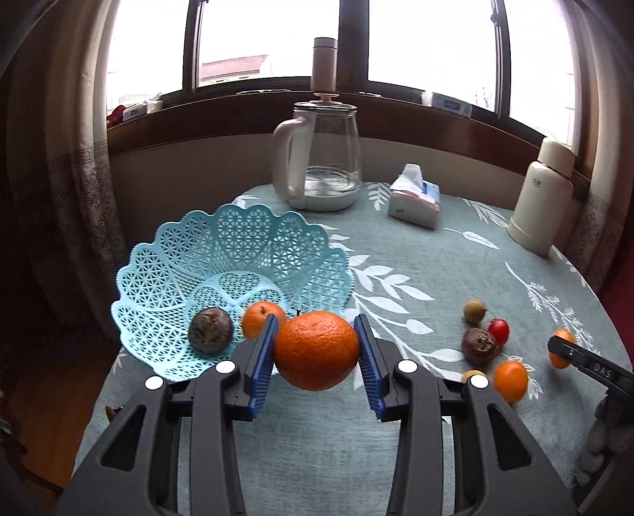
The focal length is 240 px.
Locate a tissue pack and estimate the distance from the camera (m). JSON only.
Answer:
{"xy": [415, 199], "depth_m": 0.389}

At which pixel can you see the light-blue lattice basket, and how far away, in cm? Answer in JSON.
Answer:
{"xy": [222, 254], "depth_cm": 27.6}

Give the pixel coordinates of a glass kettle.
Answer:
(325, 167)

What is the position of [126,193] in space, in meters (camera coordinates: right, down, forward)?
(-0.691, -0.244, 0.672)

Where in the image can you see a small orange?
(260,318)

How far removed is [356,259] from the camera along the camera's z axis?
30.9cm

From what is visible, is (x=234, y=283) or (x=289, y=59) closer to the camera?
(x=234, y=283)

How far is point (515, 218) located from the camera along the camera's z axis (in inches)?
15.84

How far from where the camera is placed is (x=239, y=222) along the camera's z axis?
282mm

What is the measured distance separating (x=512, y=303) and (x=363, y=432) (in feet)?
0.88

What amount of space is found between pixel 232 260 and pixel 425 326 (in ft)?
0.75

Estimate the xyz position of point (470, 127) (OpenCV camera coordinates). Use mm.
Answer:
(431, -369, 503)

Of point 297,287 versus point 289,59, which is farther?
point 289,59

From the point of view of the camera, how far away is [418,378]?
68mm

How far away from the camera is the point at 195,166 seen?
628mm

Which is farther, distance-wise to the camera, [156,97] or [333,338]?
[156,97]

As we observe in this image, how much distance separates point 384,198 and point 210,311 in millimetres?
414

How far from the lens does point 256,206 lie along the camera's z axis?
0.28 m

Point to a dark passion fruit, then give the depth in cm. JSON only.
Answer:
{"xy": [210, 330], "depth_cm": 18.0}

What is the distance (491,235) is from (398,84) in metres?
0.54

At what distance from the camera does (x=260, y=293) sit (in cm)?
24.9

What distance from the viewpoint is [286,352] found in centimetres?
9.5

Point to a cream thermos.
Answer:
[543,199]
